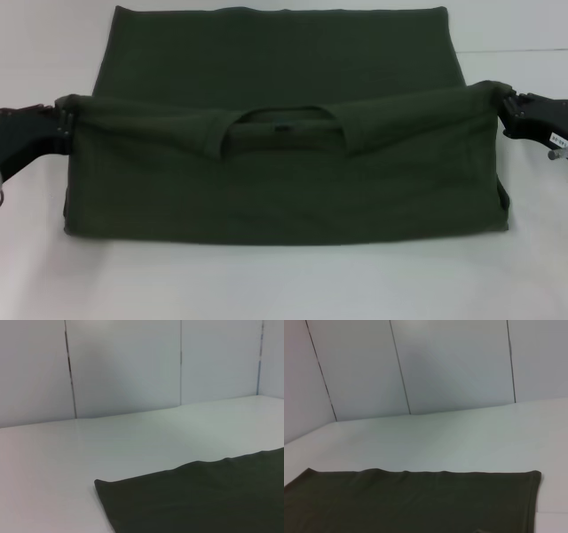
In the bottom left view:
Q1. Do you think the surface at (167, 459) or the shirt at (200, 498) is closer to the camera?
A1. The shirt at (200, 498).

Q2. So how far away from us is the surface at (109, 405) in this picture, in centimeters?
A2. ~88.1 cm.

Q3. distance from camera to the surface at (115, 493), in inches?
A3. ~16.9 in.

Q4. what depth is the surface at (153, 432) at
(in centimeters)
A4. ~71.3 cm.

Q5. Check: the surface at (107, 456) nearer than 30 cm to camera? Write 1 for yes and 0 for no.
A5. 0

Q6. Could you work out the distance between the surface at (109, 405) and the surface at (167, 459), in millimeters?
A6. ~388 mm.

